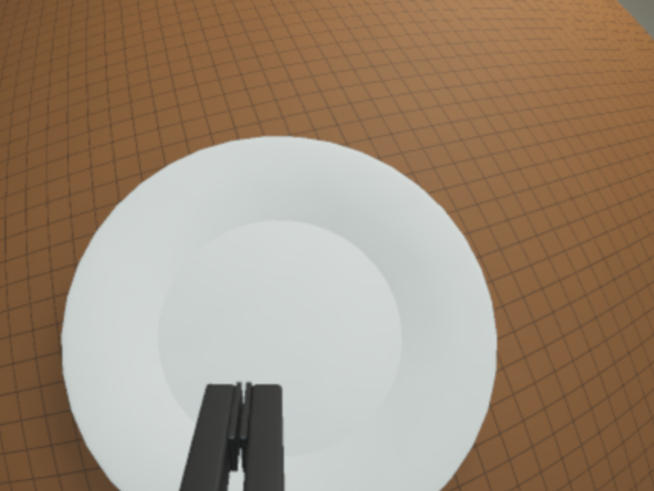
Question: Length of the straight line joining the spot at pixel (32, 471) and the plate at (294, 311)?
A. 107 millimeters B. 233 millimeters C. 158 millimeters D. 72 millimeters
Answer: C

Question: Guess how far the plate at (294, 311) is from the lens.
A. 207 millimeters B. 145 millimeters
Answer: A

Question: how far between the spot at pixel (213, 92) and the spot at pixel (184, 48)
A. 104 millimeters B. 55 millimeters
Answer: B

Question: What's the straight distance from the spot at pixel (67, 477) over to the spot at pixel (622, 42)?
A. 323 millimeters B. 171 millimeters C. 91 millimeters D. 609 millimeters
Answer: D

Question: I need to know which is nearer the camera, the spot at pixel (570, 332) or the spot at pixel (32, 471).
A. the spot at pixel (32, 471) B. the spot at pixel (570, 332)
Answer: A

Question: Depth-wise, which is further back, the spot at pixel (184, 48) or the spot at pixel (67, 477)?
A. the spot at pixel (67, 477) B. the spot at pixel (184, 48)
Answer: B

